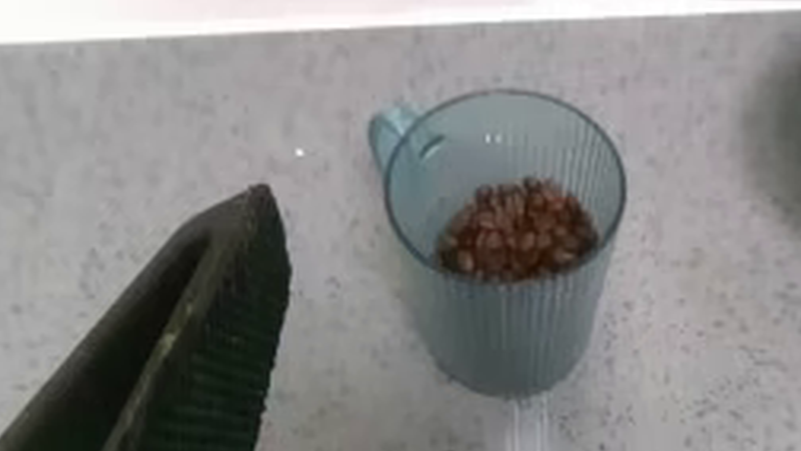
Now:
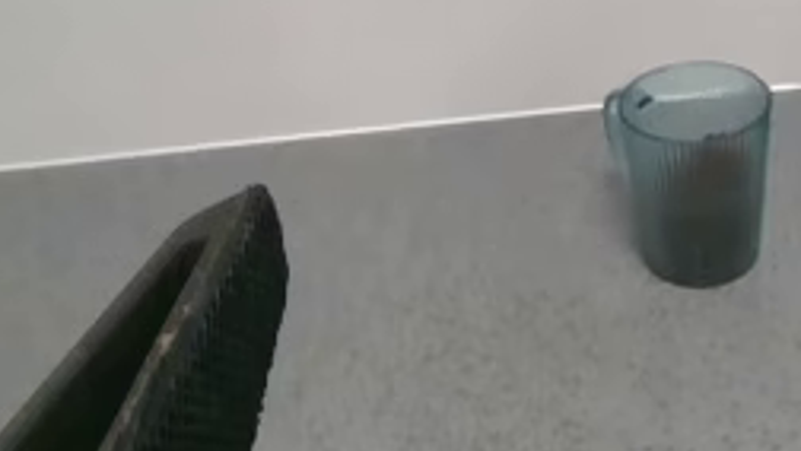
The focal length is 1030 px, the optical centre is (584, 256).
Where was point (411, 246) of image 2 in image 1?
[89, 287]
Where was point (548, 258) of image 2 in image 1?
[294, 325]
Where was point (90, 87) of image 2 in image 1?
out of view
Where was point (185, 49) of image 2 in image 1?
out of view
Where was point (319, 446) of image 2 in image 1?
out of view
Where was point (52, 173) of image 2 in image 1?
out of view
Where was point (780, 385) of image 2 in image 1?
out of view
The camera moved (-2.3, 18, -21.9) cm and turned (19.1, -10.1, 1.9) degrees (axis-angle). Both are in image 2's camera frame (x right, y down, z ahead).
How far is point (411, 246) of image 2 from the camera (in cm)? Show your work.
Same point in image 1: (89, 287)
Lens distortion: small
With the camera's turn undone = (89, 287) rotated by (-19.1, 10.1, -1.9) degrees = (280, 648)
Parallax in y = 648 − 246 = 402 px
Pixels from centre = 648 − 256 = 392 px
Depth = (focal length × move down − pixels from centre × move ahead) / parallax = (1030 × 18 − 392 × (-21.9)) / 402 = (18540 − (-8584.8)) / 402 = 27124.8 / 402 = 67.5 cm
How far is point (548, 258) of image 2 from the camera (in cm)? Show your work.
Same point in image 1: (294, 325)
Lens distortion: small
With the camera's turn undone = (294, 325) rotated by (-19.1, 10.1, -1.9) degrees = (477, 691)
Parallax in y = 691 − 258 = 433 px
Pixels from centre = 691 − 256 = 435 px
Depth = (focal length × move down − pixels from centre × move ahead) / parallax = (1030 × 18 − 435 × (-21.9)) / 433 = (18540 − (-9526.5)) / 433 = 28066.5 / 433 = 64.8 cm
